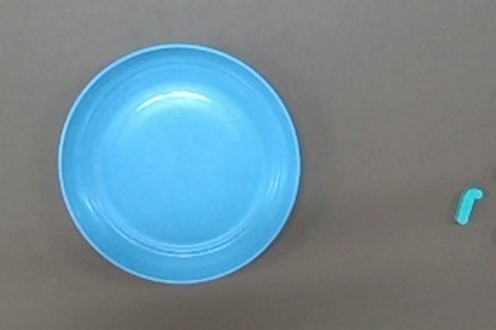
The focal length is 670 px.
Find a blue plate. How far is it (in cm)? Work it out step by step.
Location: (178, 152)
Endpoints: (59, 164), (299, 164)
Size in the image = 299 - 59 = 240 px
Actual size ≈ 19.6 cm
Depth = focal length · actual size / size in the image = 670 · 19.6 / 240 = 54.7 cm
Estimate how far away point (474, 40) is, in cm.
55.8
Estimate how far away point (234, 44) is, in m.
0.56
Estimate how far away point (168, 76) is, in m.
0.56
